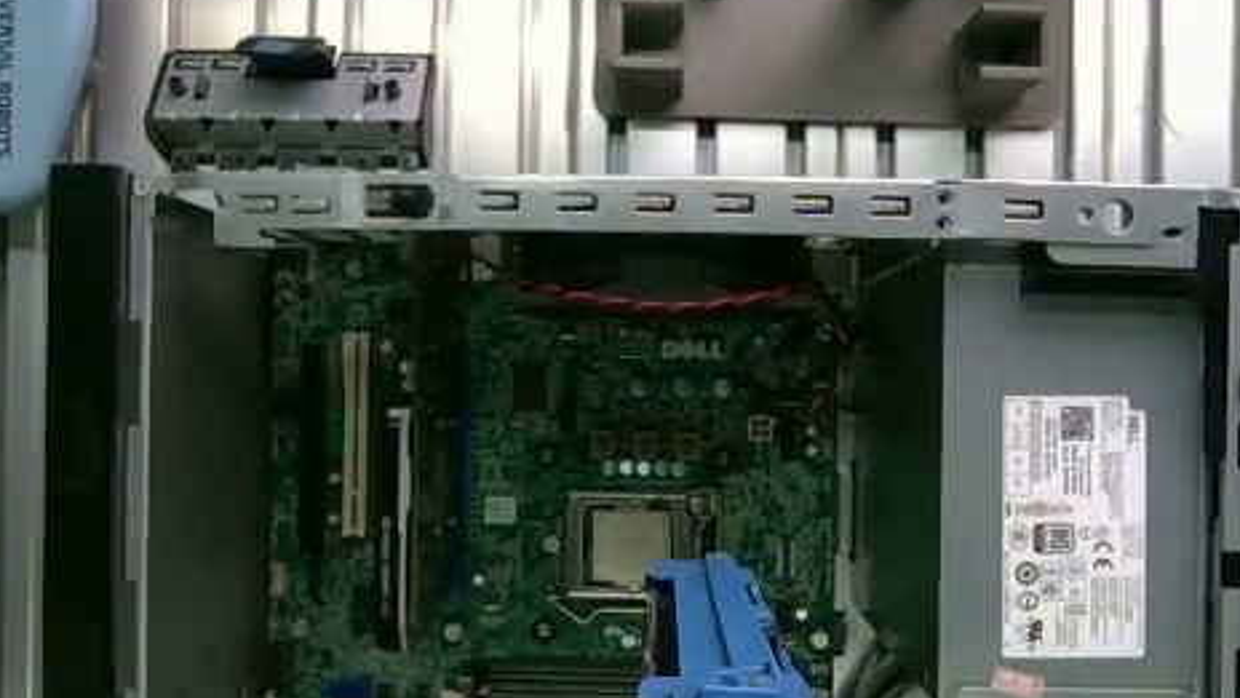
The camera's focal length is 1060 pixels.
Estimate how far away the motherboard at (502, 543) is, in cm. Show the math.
True size ~ 24.0 cm
Endpoints: (274, 537), (835, 552)
Apparent size = sqrt((835 - 274)**2 + (552 - 537)**2) = 561 px
Distance from the camera = focal length * true size / apparent size = 1060 * 24.0 / 561 = 45.3 cm
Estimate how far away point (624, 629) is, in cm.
45.1
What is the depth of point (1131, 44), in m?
0.470
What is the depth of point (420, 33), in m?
0.468
